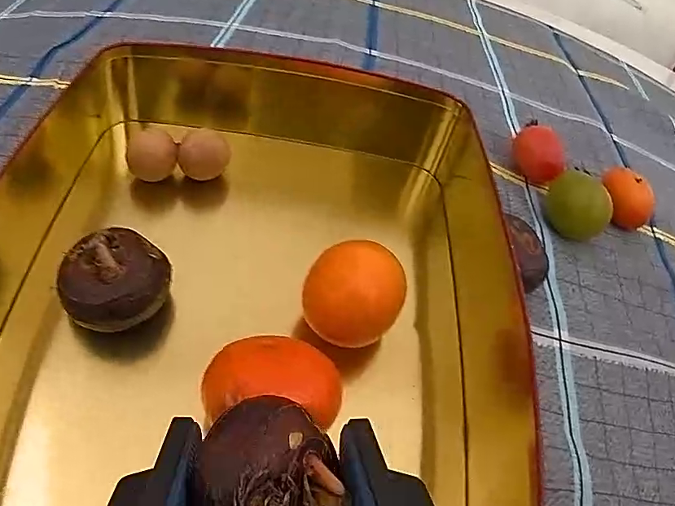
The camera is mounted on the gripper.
Dragging the mouse pointer from the red fruit at (x=535, y=150) to the orange at (x=354, y=290) in this image, which way would it move, left or right? -> Left
If the red fruit at (x=535, y=150) and the orange at (x=354, y=290) were towed in a line straight toward the camera, would the orange at (x=354, y=290) be in front? -> Yes
A pointer held at the orange at (x=354, y=290) should indicate the red fruit at (x=535, y=150). Which way in the image does it aim horizontally, right or left? -> Right
